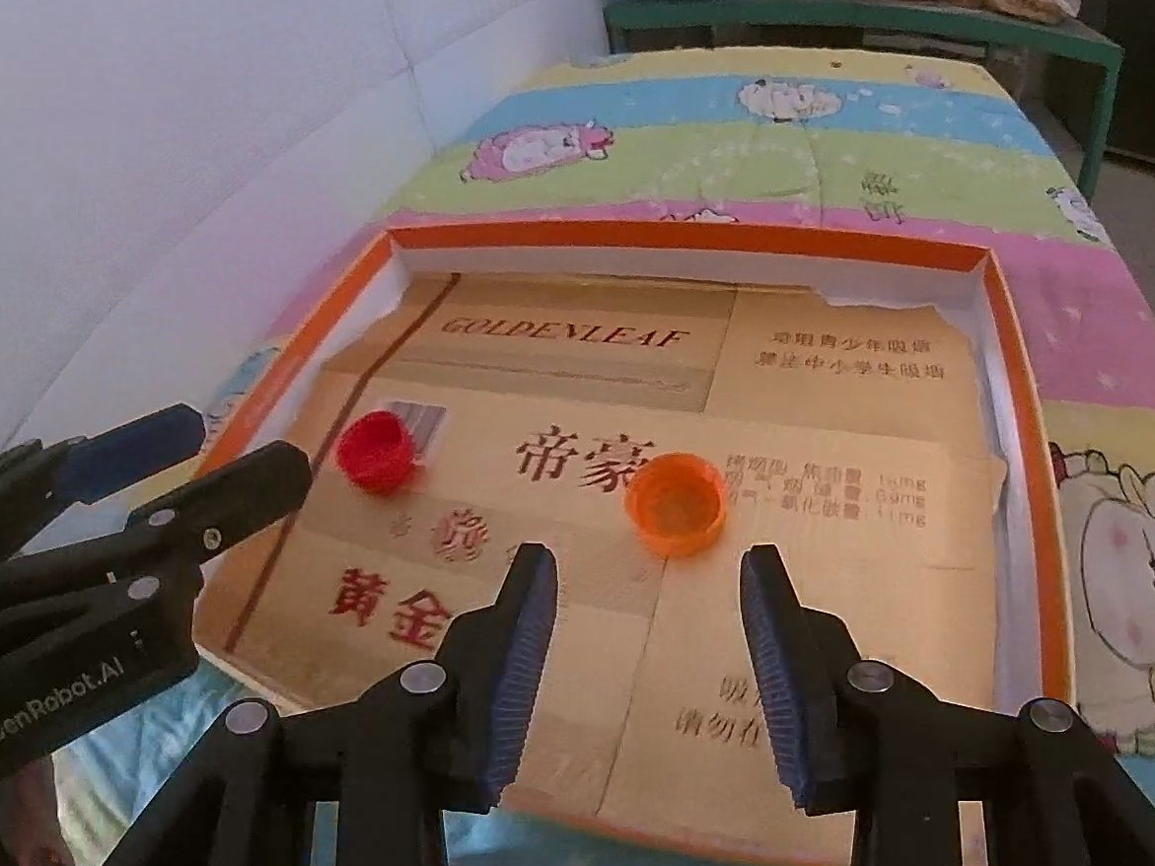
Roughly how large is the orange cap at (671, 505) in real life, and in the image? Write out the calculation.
Actual size ~ 3.1 cm
Opposite edges: (624, 505), (725, 505)
Size in pixels = 725 - 624 = 101 px
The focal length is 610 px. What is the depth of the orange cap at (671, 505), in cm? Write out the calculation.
Depth = focal length * actual size / size in pixels = 610 * 3.1 / 101 = 18.7 cm
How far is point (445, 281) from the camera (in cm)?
31.0
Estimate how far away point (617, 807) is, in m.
0.135
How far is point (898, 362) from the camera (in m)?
0.227
